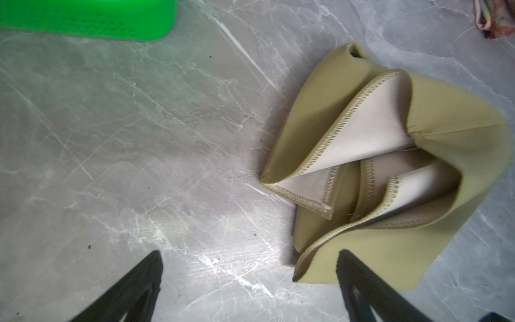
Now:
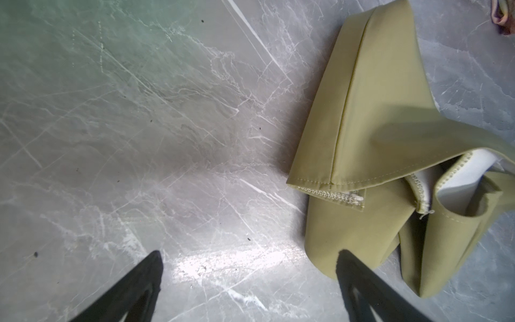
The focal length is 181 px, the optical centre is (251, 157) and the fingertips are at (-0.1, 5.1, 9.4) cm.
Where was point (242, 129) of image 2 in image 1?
[245, 141]
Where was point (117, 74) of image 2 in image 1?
[146, 104]
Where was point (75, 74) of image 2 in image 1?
[116, 107]
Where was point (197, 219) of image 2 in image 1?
[210, 217]
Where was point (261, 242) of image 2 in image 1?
[266, 237]
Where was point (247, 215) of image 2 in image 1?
[253, 213]
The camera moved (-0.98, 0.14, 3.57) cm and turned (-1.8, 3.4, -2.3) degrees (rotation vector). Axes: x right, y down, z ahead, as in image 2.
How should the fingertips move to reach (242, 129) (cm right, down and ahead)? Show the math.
Match in image 1: (245, 141)
Lens distortion: small
Without the rotation = (245, 141) rotated by (1.8, -3.4, 2.3) degrees = (235, 135)
Parallax in x = 235 − 242 = -7 px, too small to triangulate
Estimated depth ≈ 18.7 cm
Right of the camera = (x − centre x) × depth / focal length = (242 − 251) × 18.7 / 181 = -0.9 cm
Down from the camera = (y − centre y) × depth / focal length = (129 − 157) × 18.7 / 181 = -2.9 cm
Offset = (right, down, depth) − fingertips = (-0.9, -2.9, 18.7) − (-0.1, 5.1, 9.4) = (-0.8, -8.0, 9.3) cm
Between the fingers? no
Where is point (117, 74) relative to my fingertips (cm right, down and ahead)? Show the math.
Match in image 1: (146, 104)
Lens distortion: small, but non-square pixels can throw off triangulation
Estimated depth ≈ 15.9 cm
Right of the camera ≈ -11.7 cm
Down from the camera ≈ -6.9 cm
Offset = (right, down, depth) − fingertips = (-11.7, -6.9, 15.9) − (-0.1, 5.1, 9.4) = (-11.6, -12.0, 6.5) cm
Between the fingers? no
